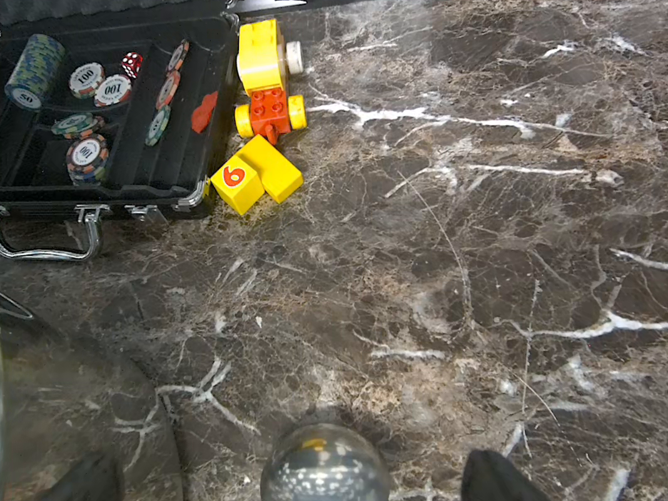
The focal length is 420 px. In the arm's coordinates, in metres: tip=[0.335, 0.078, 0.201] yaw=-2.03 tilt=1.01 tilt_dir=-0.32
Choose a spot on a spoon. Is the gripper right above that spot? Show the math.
Spoon: at (326, 485)
Where the gripper would land: (349, 480)
Gap right in the picture ≈ -0.012 m
Gap up in the picture ≈ -0.003 m
Picture right, in the arm's axes = (cos(yaw), sin(yaw)) = (cos(-2.03), sin(-2.03)) = (-0.443, -0.896)
Picture up, in the arm's axes = (-sin(yaw), cos(yaw)) = (0.896, -0.443)
Move = gap right × picture right + gap up × picture up = -0.012 × (-0.443, -0.896) + (-0.003) × (0.896, -0.443) = (0.003, 0.012) m
New position = tip + move = (0.335, 0.078) + (0.003, 0.012) = (0.338, 0.090) m
Distance to move = √(0.003² + 0.012²) = 0.012 m
Lined up (within 0.02 m)? 0.012 < 0.02, so yes
